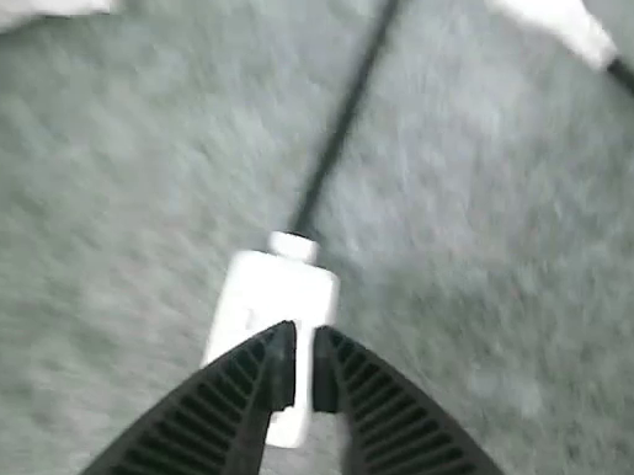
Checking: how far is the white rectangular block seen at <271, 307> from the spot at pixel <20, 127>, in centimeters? 9.0 centimeters
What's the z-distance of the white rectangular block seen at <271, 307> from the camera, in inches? 6.5 inches
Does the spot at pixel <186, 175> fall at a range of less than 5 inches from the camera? No
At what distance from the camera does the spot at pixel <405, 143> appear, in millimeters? 169 millimeters
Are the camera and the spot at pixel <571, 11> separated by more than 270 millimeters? No
